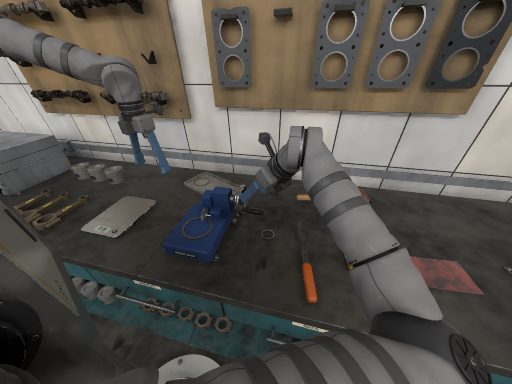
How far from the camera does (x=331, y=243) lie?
641mm

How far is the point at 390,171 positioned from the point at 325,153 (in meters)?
0.716

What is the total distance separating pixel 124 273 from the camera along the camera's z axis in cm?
56.9

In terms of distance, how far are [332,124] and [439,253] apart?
0.586 meters

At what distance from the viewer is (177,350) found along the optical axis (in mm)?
1101

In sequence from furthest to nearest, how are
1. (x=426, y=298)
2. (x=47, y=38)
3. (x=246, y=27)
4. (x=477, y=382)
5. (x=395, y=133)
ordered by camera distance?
(x=395, y=133), (x=246, y=27), (x=47, y=38), (x=426, y=298), (x=477, y=382)

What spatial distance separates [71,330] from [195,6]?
3.195 feet

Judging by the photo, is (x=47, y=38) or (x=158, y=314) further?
(x=158, y=314)

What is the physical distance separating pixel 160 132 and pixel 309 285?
3.394 feet

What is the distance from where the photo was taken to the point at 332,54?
2.192 feet

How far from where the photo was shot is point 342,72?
68.9cm

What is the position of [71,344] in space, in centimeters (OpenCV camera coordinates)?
(-18.5, 15.3, 19.1)

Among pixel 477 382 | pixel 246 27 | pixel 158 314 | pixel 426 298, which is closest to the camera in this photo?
pixel 477 382

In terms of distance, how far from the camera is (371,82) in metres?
0.685

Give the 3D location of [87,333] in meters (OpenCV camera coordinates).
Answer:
(-0.211, 0.177, 0.238)

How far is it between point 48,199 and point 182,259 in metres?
0.804

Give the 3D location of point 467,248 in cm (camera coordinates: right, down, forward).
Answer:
(68.3, 18.2, 61.4)

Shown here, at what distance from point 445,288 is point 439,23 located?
30.12 inches

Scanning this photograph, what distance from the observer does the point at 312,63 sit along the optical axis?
27.39 inches

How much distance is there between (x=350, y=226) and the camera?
0.271 meters

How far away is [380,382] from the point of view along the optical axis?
0.139m

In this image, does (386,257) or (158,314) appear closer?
(386,257)

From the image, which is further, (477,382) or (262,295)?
(262,295)
